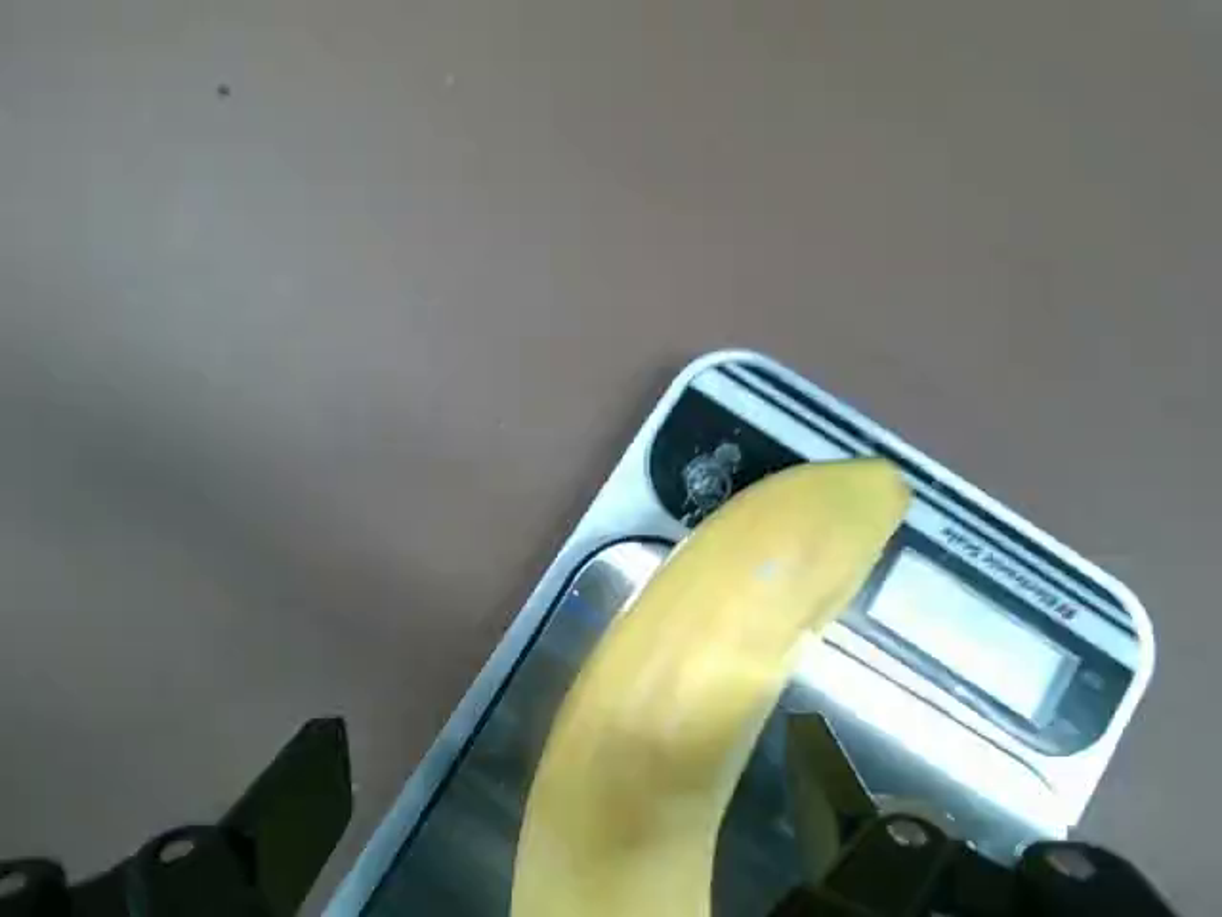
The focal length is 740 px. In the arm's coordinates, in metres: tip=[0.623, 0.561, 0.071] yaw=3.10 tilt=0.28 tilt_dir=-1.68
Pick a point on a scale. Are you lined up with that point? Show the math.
Scale: at (957, 640)
Spot straight below the gripper: (572, 720)
Gap right in the picture: about 0.097 m
Gap up in the picture: about 0.014 m
Picture right, in the arm's axes = (cos(yaw), sin(yaw)) = (cos(3.10), sin(3.10)) = (-0.999, 0.042)
Picture up, in the arm's axes = (-sin(yaw), cos(yaw)) = (-0.042, -0.999)
Move = gap right * picture right + gap up * picture up = 0.097 * (-0.999, 0.042) + 0.014 * (-0.042, -0.999) = (-0.097, -0.010) m
Target = tip + move = (0.623, 0.561) + (-0.097, -0.010) = (0.526, 0.551) m
Length of the move = sqrt((-0.097)^2 + (-0.010)^2) = 0.098 m
Lined up (within 0.02 m)? 0.098 >= 0.02, so no
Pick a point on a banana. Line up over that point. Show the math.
Banana: at (695, 707)
Spot straight below the gripper: (572, 720)
Gap right in the picture: about 0.025 m
Gap up in the picture: about 0.004 m
Picture right, in the arm's axes = (cos(yaw), sin(yaw)) = (cos(3.10), sin(3.10)) = (-0.999, 0.042)
Picture up, in the arm's axes = (-sin(yaw), cos(yaw)) = (-0.042, -0.999)
Move = gap right * picture right + gap up * picture up = 0.025 * (-0.999, 0.042) + 0.004 * (-0.042, -0.999) = (-0.025, -0.003) m
Target = tip + move = (0.623, 0.561) + (-0.025, -0.003) = (0.598, 0.558) m
Length of the move = sqrt((-0.025)^2 + (-0.003)^2) = 0.025 m
Lined up already (within 0.02 m)? 0.025 >= 0.02, so no
